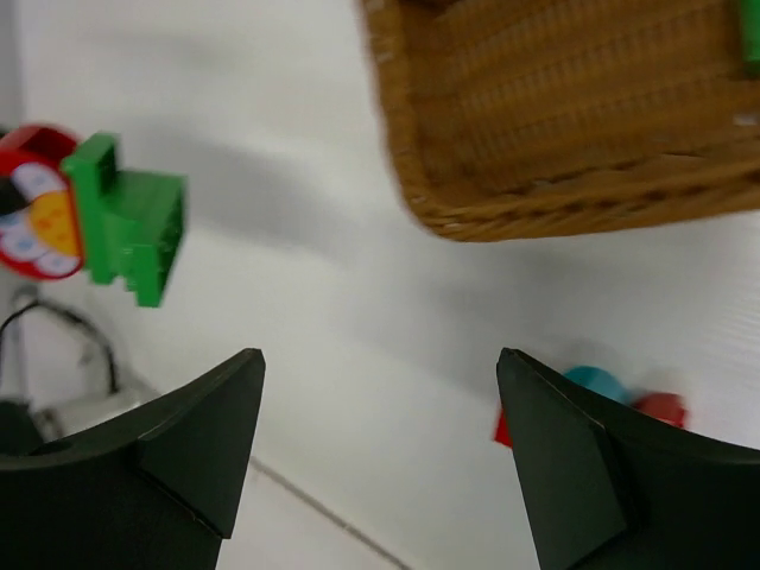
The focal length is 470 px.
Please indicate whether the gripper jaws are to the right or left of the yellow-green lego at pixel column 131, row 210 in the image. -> Right.
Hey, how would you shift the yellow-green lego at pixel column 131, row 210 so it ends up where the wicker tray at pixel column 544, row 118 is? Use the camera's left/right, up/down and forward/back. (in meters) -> Right: 0.186 meters; up: 0.050 meters; forward: 0.030 meters.
